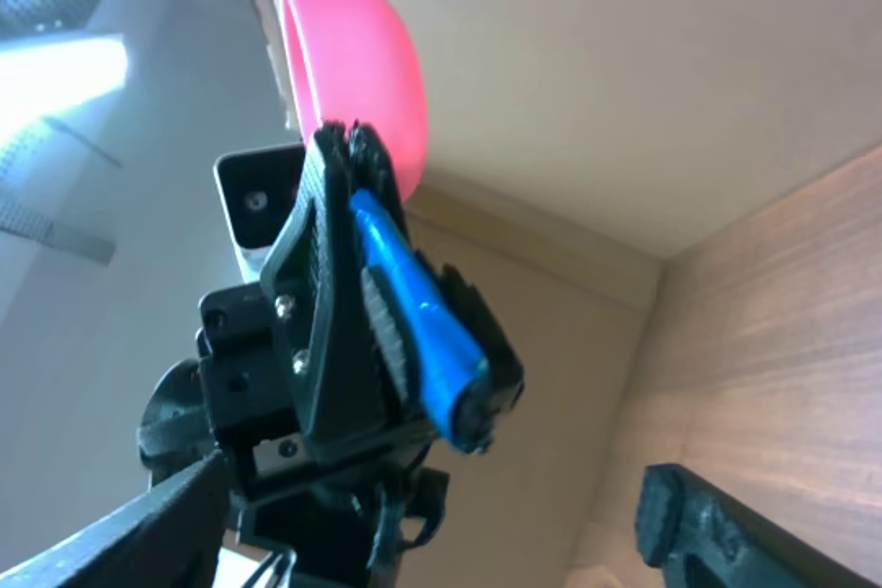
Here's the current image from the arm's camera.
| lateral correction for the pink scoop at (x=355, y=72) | left |
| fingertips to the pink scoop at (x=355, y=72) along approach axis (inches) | 3.1 |
